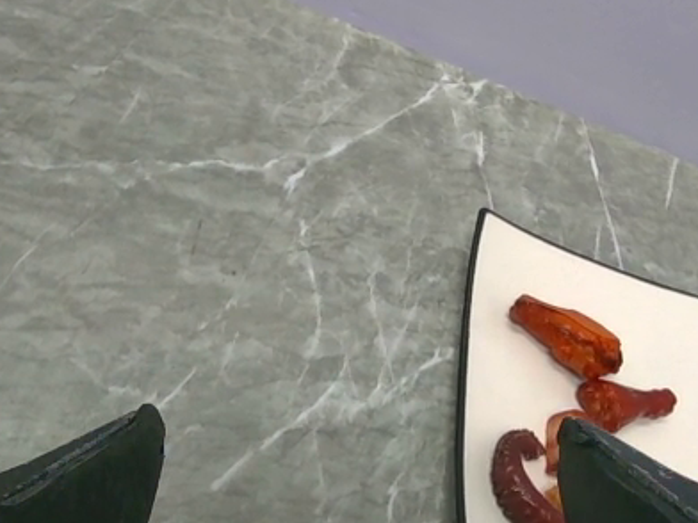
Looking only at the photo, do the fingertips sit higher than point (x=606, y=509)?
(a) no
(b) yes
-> b
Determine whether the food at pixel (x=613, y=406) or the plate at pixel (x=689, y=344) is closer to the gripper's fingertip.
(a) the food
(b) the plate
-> a
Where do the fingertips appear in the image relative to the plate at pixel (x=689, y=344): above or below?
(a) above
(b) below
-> b
